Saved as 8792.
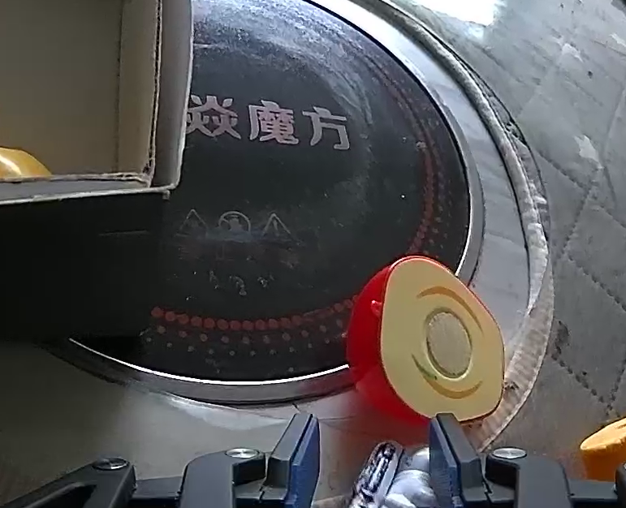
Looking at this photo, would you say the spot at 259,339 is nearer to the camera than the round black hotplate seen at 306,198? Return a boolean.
True
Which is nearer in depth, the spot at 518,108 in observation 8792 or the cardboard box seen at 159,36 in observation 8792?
The cardboard box seen at 159,36 in observation 8792.
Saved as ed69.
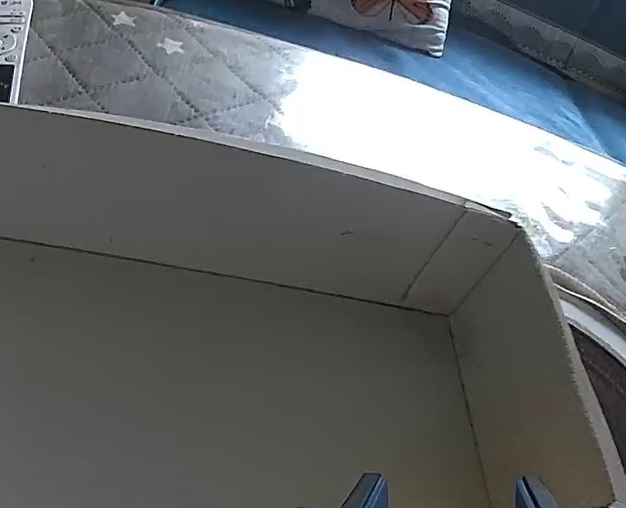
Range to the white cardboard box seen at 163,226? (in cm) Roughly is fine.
25 cm.
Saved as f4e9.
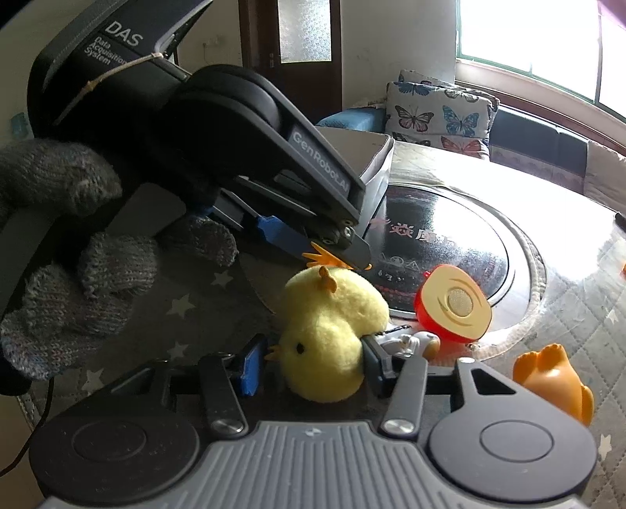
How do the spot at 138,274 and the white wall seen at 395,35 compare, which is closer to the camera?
The spot at 138,274.
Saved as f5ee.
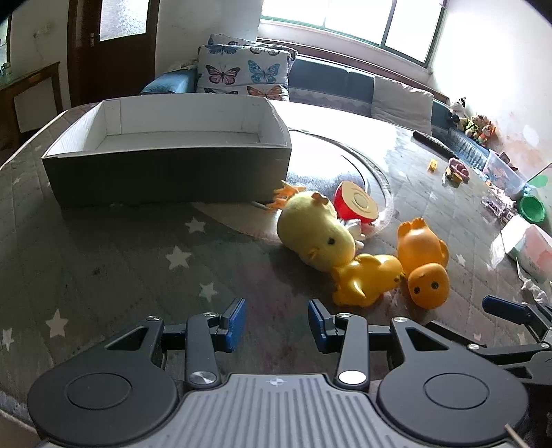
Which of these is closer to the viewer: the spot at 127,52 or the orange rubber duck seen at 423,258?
The orange rubber duck seen at 423,258.
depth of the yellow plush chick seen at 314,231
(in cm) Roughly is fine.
20 cm.
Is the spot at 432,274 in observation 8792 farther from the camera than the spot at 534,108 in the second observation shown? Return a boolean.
False
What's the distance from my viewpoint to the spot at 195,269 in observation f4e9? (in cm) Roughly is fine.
24 cm.
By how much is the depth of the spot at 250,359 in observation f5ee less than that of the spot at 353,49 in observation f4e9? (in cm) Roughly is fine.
135 cm.
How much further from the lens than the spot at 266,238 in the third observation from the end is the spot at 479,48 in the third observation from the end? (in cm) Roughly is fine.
130 cm.
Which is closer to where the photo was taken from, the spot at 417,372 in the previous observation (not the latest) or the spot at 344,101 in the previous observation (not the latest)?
The spot at 417,372 in the previous observation (not the latest).
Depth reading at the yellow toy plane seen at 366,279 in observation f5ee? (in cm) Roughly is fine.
19 cm.
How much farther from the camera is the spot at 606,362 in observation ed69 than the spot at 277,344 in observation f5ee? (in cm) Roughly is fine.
15 cm.
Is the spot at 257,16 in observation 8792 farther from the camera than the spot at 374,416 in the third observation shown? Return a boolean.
True
